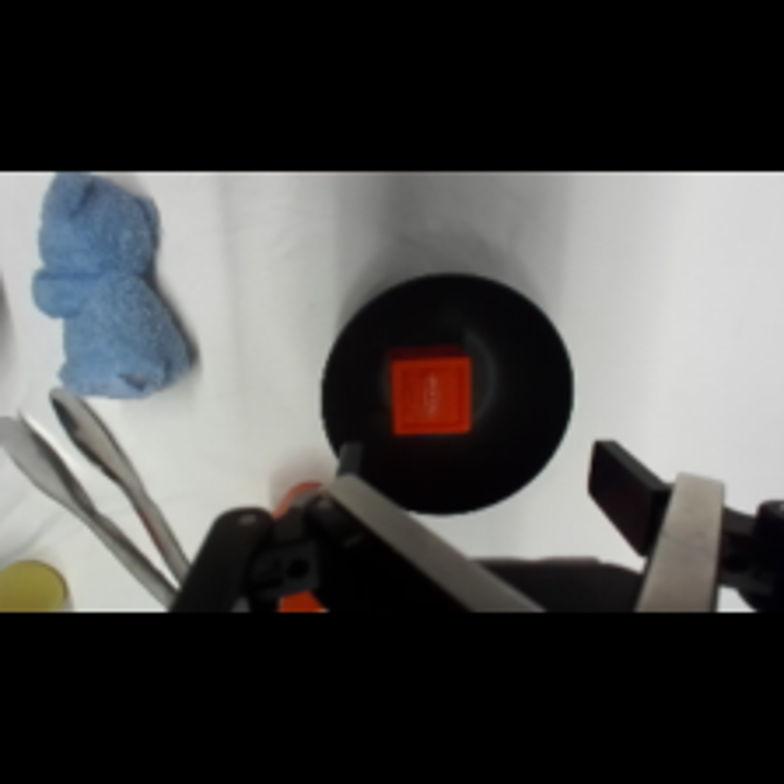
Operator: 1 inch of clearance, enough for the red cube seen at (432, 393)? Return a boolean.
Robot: false
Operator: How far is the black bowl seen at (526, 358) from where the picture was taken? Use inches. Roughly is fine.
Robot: 13
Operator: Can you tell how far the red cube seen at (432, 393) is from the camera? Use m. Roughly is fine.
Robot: 0.30
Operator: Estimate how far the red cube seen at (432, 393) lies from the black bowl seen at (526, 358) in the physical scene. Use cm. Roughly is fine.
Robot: 8
